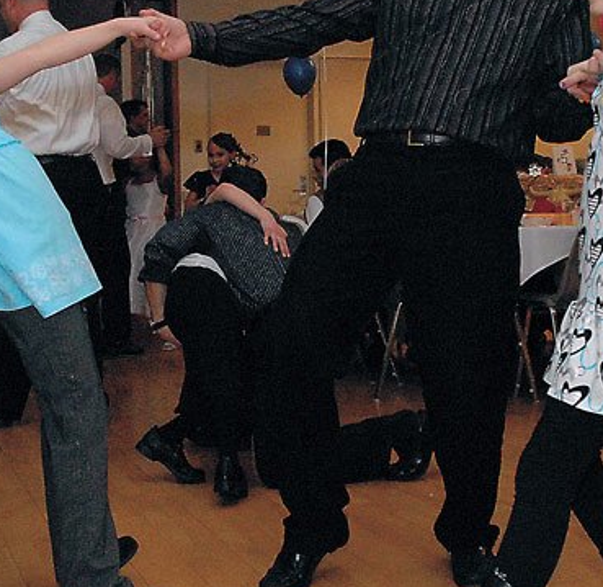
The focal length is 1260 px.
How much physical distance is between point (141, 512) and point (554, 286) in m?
2.71

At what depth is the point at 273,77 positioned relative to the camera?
11.1m

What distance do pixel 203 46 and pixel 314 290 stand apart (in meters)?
0.54

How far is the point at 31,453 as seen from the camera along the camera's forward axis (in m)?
4.17

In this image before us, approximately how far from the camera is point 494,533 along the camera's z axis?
272cm

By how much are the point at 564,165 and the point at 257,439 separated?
394 cm

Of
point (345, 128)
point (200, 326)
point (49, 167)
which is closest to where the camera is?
point (200, 326)

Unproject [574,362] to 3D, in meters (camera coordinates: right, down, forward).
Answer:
(0.42, 0.10, 1.93)

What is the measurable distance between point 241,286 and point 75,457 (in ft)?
4.40

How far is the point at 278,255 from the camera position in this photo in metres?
3.56

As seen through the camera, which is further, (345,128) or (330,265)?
(345,128)

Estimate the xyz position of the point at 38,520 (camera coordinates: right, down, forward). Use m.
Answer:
(-0.69, 0.59, 3.30)

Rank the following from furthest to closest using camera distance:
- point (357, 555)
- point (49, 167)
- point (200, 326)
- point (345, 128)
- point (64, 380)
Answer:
point (345, 128)
point (49, 167)
point (200, 326)
point (357, 555)
point (64, 380)

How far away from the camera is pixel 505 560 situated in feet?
6.19

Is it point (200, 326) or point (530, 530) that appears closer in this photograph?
point (530, 530)

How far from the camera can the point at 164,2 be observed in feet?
34.0

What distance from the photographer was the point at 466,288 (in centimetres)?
249

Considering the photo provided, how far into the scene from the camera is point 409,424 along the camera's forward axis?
3540 millimetres

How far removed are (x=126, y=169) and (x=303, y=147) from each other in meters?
3.87

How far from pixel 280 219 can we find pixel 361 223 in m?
1.37

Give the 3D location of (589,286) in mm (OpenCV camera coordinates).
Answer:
(453, -10, 1983)

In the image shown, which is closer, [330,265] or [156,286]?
[330,265]

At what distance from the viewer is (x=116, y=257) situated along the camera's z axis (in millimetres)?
6748
